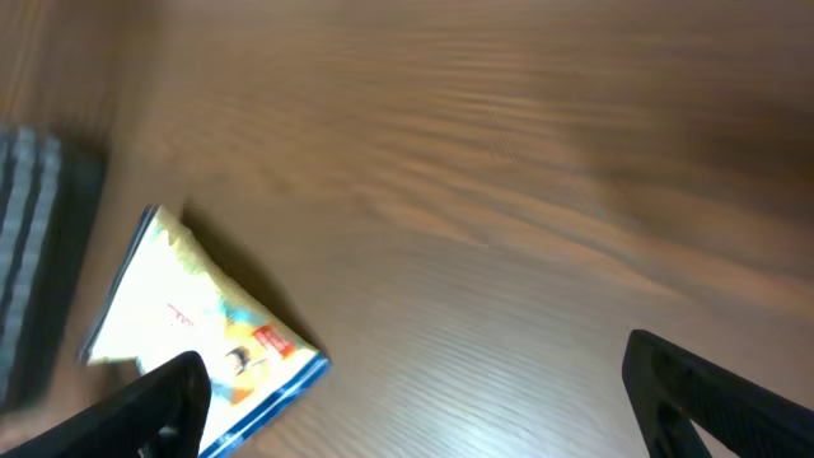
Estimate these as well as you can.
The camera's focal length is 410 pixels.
(1) Is the gripper going to be short of the packet near (x=179, y=311) even after moving 0.12 m in the direction it points? True or false?
Solution: True.
(2) How far do I shift left or right to line up with the packet near (x=179, y=311)? Answer in a sentence.
Solution: The lateral shift required before the jaws line up with the packet near (x=179, y=311) is 0.170 m to the left.
